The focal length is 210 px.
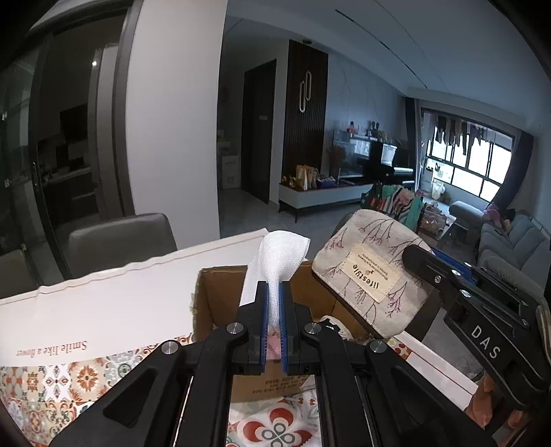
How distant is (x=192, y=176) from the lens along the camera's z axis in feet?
4.158

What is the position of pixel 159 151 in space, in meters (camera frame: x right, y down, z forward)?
(-0.686, -0.499, 1.076)

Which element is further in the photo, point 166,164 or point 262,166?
point 262,166

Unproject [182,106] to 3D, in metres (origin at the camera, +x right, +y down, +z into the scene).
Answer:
(-0.548, -0.772, 1.020)

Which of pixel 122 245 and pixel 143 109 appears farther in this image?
pixel 143 109

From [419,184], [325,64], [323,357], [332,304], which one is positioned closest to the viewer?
[323,357]

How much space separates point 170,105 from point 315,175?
73.75 inches

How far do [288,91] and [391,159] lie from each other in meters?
2.539

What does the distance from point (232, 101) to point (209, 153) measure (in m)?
2.620

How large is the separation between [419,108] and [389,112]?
97.5 centimetres

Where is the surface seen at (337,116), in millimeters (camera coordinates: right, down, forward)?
(930, -1693, 2616)

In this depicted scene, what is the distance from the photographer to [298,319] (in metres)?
0.088

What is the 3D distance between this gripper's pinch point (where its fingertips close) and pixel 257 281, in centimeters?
1.2

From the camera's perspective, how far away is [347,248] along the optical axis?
15.9cm

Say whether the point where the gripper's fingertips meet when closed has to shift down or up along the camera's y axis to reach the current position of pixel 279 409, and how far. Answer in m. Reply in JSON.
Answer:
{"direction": "down", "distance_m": 0.219}

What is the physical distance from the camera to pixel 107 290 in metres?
0.395

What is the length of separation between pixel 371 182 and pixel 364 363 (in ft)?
11.793

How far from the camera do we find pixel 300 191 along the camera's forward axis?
2.344 m

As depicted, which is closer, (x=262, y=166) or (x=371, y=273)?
(x=371, y=273)

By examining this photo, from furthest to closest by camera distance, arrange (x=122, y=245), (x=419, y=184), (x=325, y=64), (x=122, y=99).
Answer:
1. (x=419, y=184)
2. (x=325, y=64)
3. (x=122, y=99)
4. (x=122, y=245)

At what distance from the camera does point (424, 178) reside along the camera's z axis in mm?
4228

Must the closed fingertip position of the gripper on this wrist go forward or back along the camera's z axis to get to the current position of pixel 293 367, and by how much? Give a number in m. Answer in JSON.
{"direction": "back", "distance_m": 0.064}

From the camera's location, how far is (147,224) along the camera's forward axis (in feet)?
1.765

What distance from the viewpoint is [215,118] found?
46.24 inches

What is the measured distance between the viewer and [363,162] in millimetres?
3201

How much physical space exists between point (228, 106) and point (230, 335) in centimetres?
403.7

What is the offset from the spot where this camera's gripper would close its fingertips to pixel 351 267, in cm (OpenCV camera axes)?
(5.9, -1.0, 2.1)
